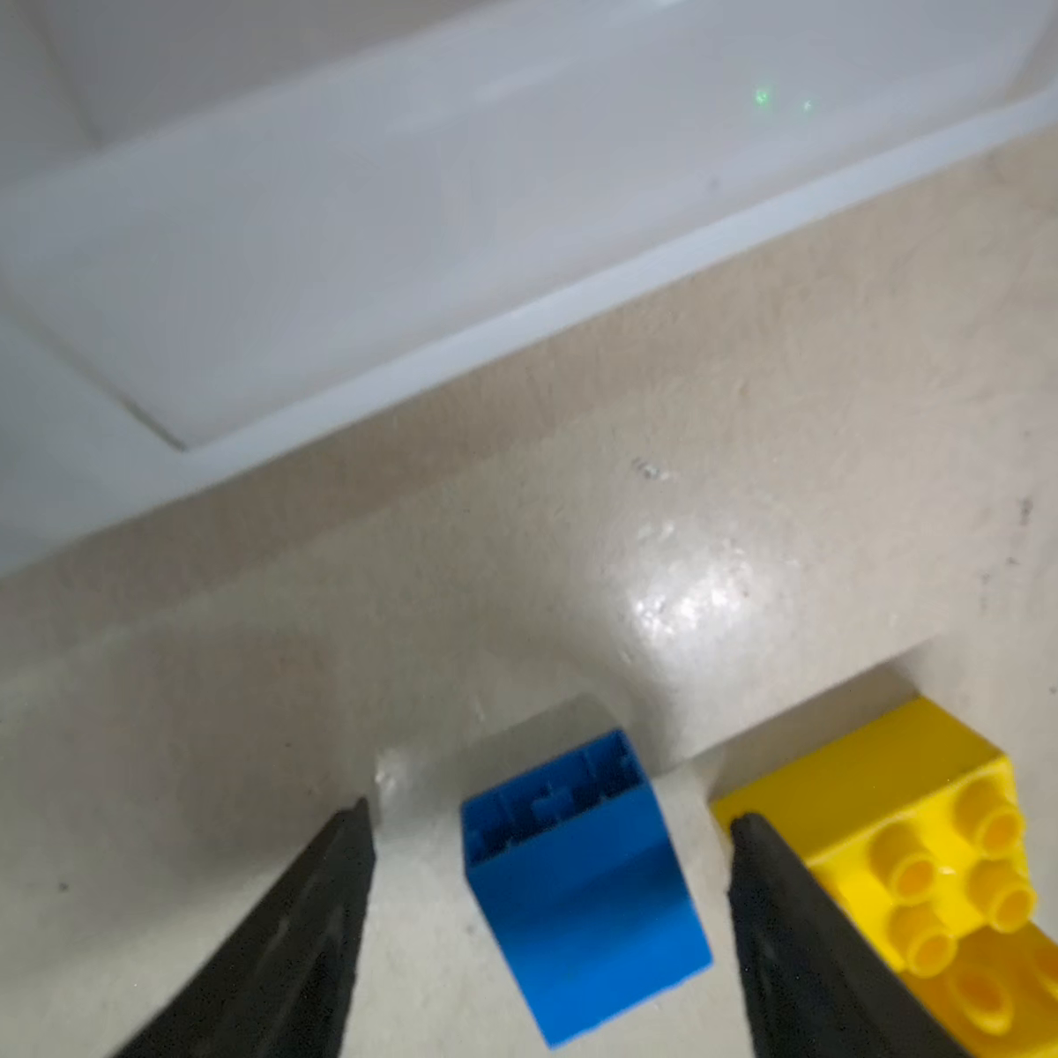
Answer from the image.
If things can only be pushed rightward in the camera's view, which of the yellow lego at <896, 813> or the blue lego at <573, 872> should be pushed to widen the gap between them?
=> The yellow lego
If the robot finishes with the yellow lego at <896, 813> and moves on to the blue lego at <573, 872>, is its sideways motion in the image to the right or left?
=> Left
